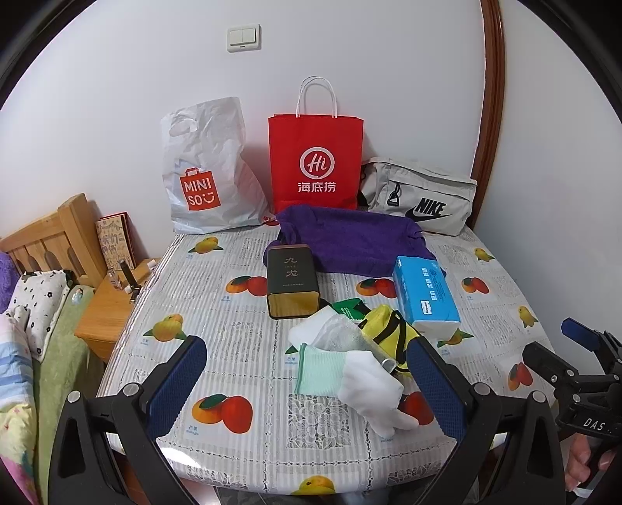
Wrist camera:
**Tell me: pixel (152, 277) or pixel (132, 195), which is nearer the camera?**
Pixel (152, 277).

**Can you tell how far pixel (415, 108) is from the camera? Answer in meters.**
0.554 meters.

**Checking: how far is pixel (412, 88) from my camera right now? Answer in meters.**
0.512 meters.

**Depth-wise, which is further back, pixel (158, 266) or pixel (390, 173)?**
Pixel (390, 173).

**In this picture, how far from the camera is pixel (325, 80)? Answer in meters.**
0.501 meters.

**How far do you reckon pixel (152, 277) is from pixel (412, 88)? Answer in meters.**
0.868 meters.

